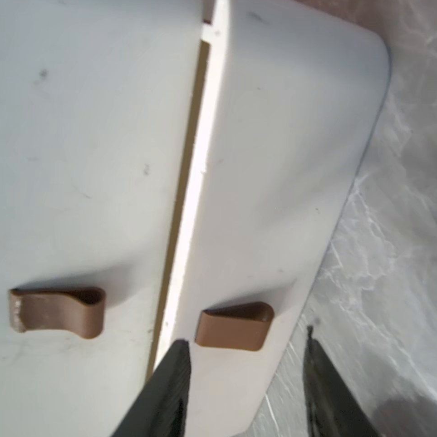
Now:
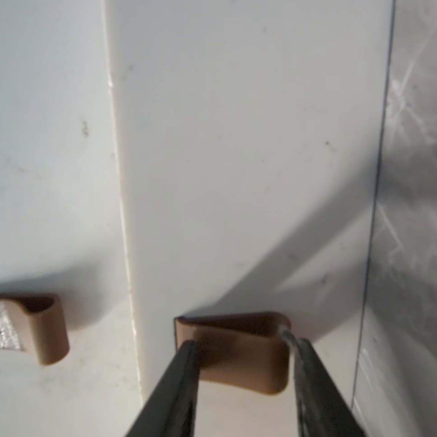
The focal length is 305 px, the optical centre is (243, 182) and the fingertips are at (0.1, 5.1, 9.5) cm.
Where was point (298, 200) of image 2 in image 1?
[291, 235]
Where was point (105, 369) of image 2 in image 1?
[119, 334]
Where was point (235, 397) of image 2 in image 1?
[231, 354]
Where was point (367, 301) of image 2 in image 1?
[312, 290]
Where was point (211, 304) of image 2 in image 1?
[226, 300]
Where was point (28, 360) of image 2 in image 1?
[58, 334]
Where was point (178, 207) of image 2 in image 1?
[224, 240]
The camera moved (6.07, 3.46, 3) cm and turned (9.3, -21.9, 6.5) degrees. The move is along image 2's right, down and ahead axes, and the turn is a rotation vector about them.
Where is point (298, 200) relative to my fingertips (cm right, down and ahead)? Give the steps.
Same point in image 1: (291, 235)
Lens distortion: small
Corrected for the turn = (291, 235) rotated by (-9.3, 21.9, -6.5) degrees = (442, 287)
Disparity in x = 442 - 298 = 144 px
Pixels from centre = 442 - 243 = 199 px
Depth = (focal length * move right - pixels from centre * move ahead) / disparity = (305 * 6.07 - 199 * 3) / 144 = (1851.35 - 597) / 144 = 1254.35 / 144 = 8.7 cm
Right of the camera = (x - centre x) * depth / focal length = (298 - 243) * 8.7 / 305 = 1.6 cm
Down from the camera = (y - centre y) * depth / focal length = (200 - 182) * 8.7 / 305 = 0.5 cm
Offset = (right, down, depth) - fingertips = (1.6, 0.5, 8.7) - (0.1, 5.1, 9.5) = (1.5, -4.6, -0.8) cm
Between the fingers? no
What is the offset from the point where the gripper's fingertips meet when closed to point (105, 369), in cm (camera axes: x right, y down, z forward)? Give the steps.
Same point in image 1: (119, 334)
Lens distortion: small
Corrected for the turn = (119, 334) rotated by (-9.3, 21.9, -6.5) degrees = (257, 396)
Disparity in x = 257 - 105 = 152 px
Pixels from centre = 257 - 243 = 14 px
Depth = (focal length * move right - pixels from centre * move ahead) / disparity = (305 * 6.07 - 14 * 3) / 152 = (1851.35 - 42) / 152 = 1809.35 / 152 = 11.9 cm
Right of the camera: about -5.4 cm
Down from the camera: about 6.8 cm
Offset = (right, down, depth) - fingertips = (-5.4, 6.8, 11.9) - (0.1, 5.1, 9.5) = (-5.5, 1.7, 2.4) cm
Between the fingers? no
